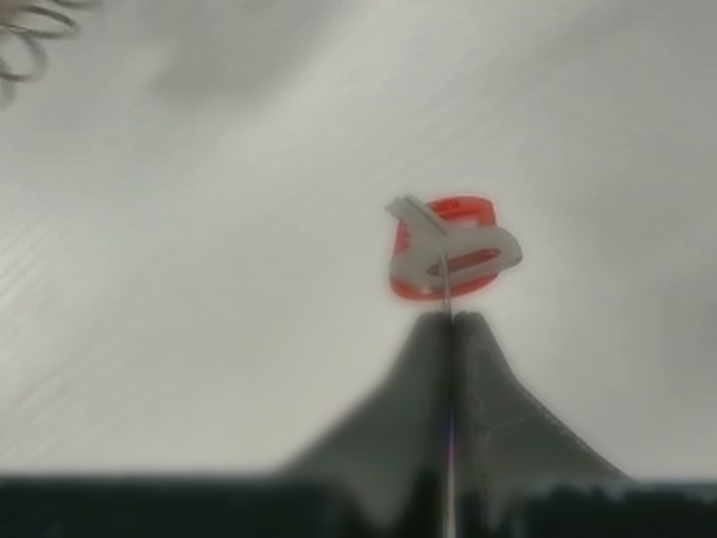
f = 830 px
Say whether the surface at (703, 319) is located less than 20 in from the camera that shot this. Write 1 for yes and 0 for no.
1
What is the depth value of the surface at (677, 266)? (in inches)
9.9 in
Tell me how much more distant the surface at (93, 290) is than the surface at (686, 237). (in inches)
2.9 in
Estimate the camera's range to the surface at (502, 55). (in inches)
9.9 in
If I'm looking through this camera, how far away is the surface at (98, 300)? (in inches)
12.7 in
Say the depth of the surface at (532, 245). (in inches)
10.4 in
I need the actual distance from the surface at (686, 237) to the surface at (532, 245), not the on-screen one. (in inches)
1.9 in
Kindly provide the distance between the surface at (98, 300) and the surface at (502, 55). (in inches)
7.0 in
